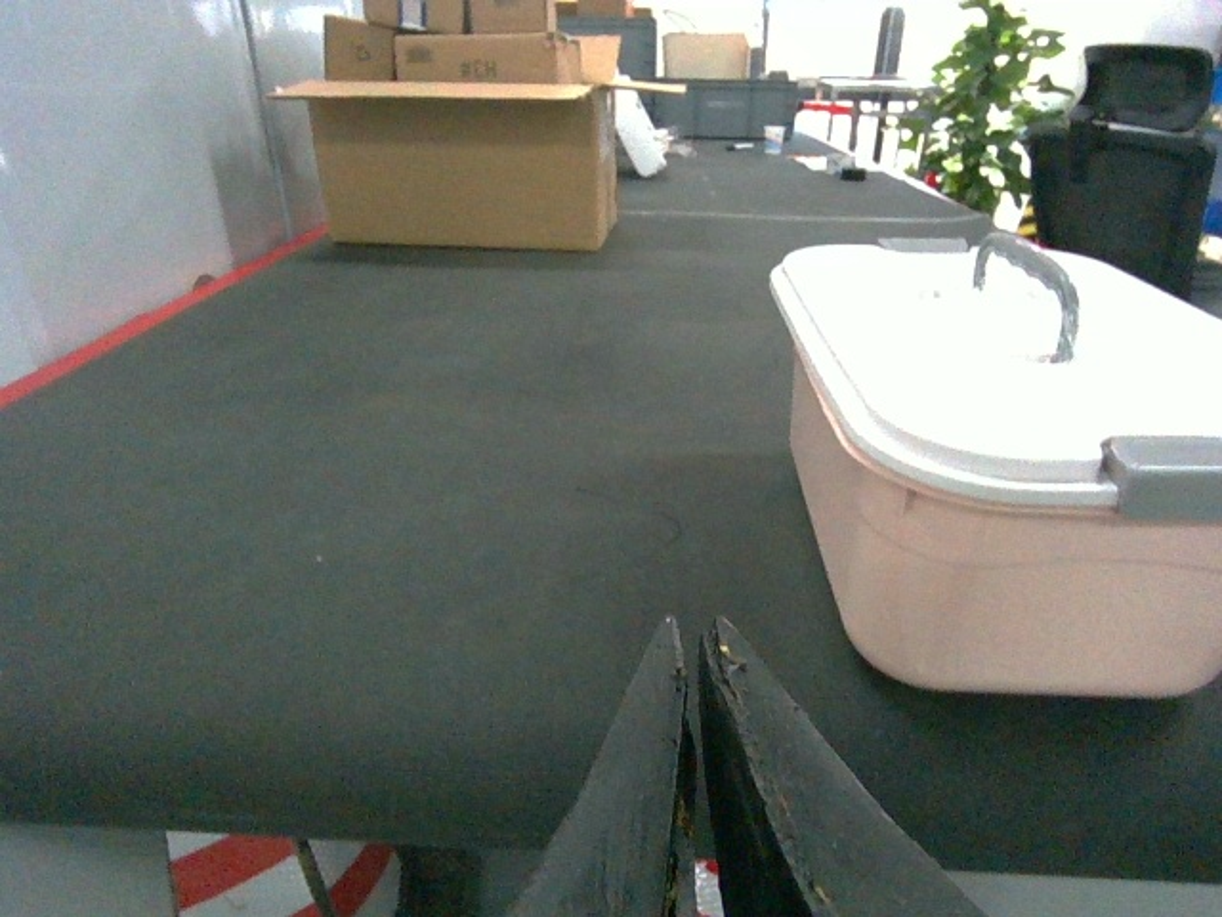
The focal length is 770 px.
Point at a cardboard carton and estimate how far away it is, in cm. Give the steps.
Pixel: (430, 58)
Opposite edges: (396, 58), (579, 58)
Apparent span = 579 - 396 = 183 px
Physical span ≈ 28.0 cm
Depth = focal length · physical span / apparent span = 770 · 28.0 / 183 = 117.8 cm
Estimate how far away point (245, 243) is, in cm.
117.7
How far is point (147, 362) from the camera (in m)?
0.810
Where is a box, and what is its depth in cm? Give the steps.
Pixel: (358, 48)
Opposite edges: (325, 47), (392, 47)
Apparent span = 392 - 325 = 67 px
Physical span ≈ 10.6 cm
Depth = focal length · physical span / apparent span = 770 · 10.6 / 67 = 121.8 cm
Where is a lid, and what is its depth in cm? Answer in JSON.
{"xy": [982, 383], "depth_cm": 34.7}
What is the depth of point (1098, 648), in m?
0.356
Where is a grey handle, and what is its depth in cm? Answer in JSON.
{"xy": [1024, 256], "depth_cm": 41.5}
